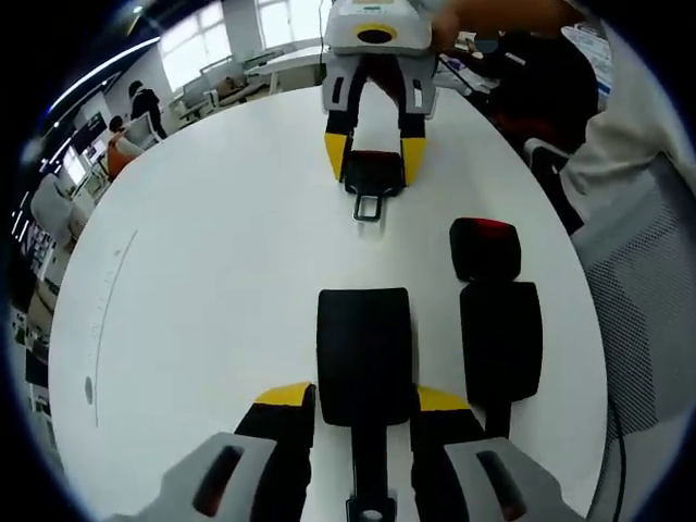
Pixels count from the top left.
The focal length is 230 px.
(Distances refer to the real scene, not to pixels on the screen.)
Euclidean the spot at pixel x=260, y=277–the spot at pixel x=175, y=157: 40.9 cm.
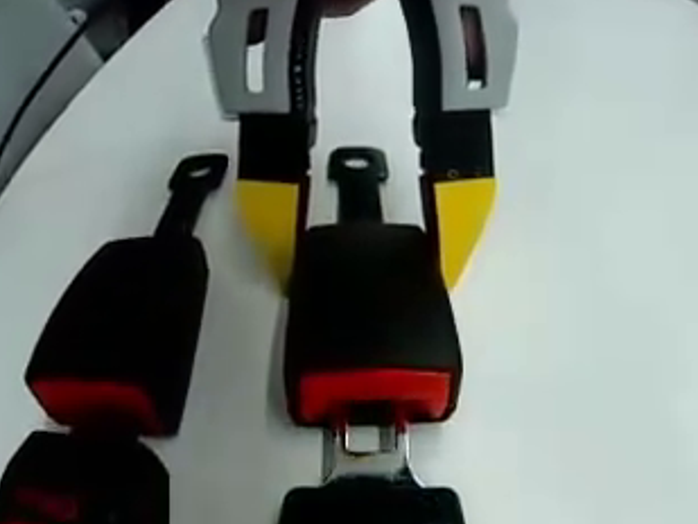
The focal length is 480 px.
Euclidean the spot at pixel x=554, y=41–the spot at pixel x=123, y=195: 36.8 cm.
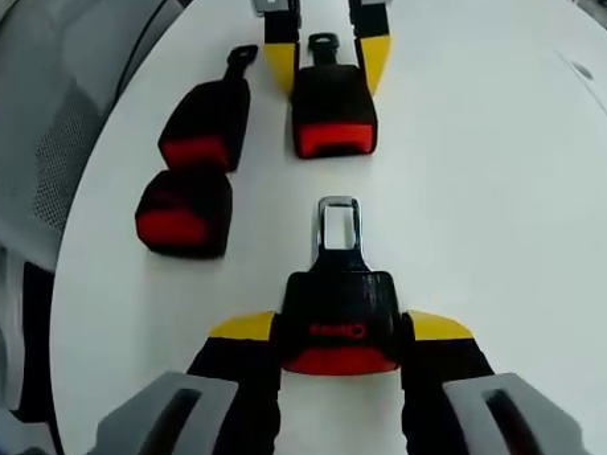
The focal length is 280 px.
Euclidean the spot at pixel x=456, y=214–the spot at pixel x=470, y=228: 1.2 cm.
